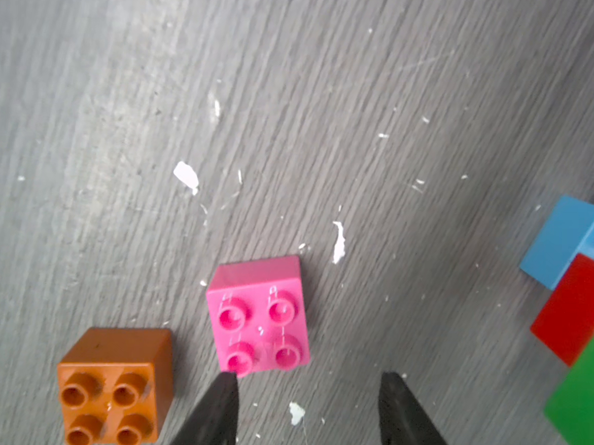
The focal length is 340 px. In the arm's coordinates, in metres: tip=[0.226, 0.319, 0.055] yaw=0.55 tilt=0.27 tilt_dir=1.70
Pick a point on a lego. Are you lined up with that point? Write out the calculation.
Lego: at (257, 313)
Where the gripper would land: (311, 306)
Gap right in the image ≈ -0.020 m
Gap up in the image ≈ 0.010 m, ignoring height (the point only appears below the landing spot because of the viewpoint)
Image right, in the arm's axes = (cos(yaw), sin(yaw)) = (cos(0.55), sin(0.55)) = (0.853, 0.523)
Image up, in the arm's axes = (-sin(yaw), cos(yaw)) = (-0.523, 0.853)
Move = gap right × image right + gap up × image up = -0.020 × (0.853, 0.523) + 0.010 × (-0.523, 0.853) = (-0.022, -0.002) m
Goal = tip + move = (0.226, 0.319) + (-0.022, -0.002) = (0.204, 0.317) m
Length of the move = √((-0.022)² + (-0.002)²) = 0.022 m
Lined up (within 0.02 m)? 0.022 ≥ 0.02, so no
